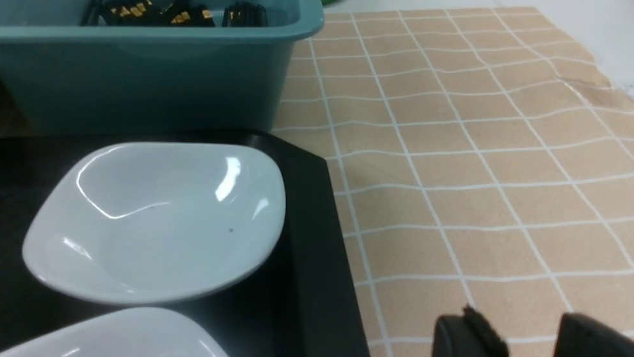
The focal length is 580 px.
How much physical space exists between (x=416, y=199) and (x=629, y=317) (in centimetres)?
13.4

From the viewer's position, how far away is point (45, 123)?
0.404 m

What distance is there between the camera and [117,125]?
1.338 feet

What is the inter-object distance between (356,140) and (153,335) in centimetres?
22.7

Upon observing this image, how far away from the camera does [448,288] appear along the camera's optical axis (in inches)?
12.36

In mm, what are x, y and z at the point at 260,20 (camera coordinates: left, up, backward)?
(55, 153, -573)

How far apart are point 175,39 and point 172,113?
0.070 metres

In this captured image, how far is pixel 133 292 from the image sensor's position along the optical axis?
0.272 m

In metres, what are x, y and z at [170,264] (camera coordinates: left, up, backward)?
(0.081, -0.047, -0.317)

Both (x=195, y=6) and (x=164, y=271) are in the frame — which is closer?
(x=164, y=271)

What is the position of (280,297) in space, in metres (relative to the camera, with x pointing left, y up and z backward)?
(0.018, -0.060, -0.290)

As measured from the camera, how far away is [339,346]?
24.6cm

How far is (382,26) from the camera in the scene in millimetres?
601

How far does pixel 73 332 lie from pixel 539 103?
384mm

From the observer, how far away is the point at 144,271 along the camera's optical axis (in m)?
0.313

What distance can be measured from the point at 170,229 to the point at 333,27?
0.335m

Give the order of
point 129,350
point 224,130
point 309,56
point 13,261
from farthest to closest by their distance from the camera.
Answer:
point 309,56 > point 224,130 > point 13,261 > point 129,350

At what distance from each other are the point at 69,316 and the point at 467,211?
237 millimetres

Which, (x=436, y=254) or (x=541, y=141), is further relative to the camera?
(x=541, y=141)

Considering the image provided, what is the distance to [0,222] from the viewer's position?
34.9cm

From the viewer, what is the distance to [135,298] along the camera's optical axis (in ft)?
0.872

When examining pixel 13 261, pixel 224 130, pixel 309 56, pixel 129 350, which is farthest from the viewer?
pixel 309 56
